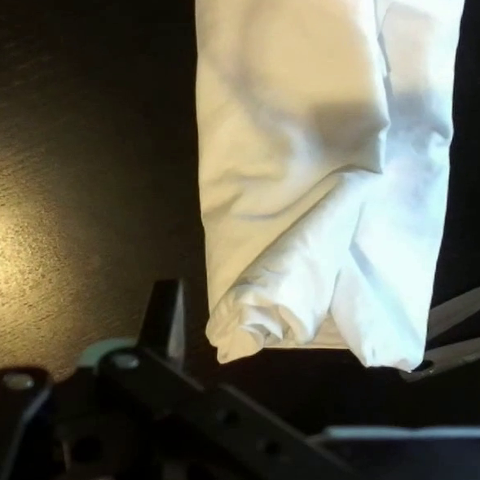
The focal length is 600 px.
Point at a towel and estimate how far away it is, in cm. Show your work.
Pixel: (329, 6)
Endpoints: (199, 150), (448, 150)
Size in pixels = 448 - 199 = 249 px
Physical size ≈ 15.6 cm
Depth = focal length · physical size / size in pixels = 600 · 15.6 / 249 = 37.6 cm
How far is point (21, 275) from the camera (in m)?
0.39
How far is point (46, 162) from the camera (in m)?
0.38
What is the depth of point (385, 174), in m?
0.37
